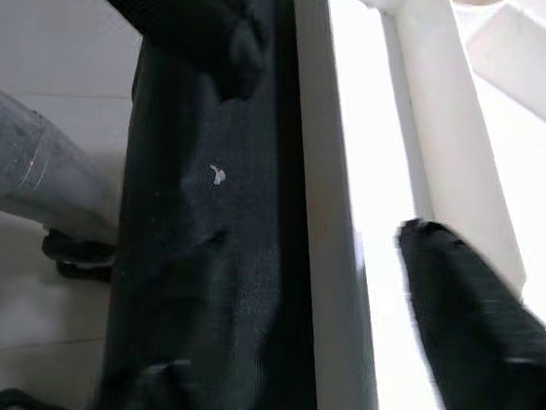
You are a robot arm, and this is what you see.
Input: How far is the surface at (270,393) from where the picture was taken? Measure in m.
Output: 0.125 meters.
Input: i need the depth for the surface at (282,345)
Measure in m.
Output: It's about 0.132 meters away.
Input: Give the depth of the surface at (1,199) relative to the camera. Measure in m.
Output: The depth is 0.357 meters.
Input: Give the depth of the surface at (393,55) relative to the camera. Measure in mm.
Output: Roughly 224 millimeters.
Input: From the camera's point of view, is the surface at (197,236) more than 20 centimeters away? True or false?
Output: False.
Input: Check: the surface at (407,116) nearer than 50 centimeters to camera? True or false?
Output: True.
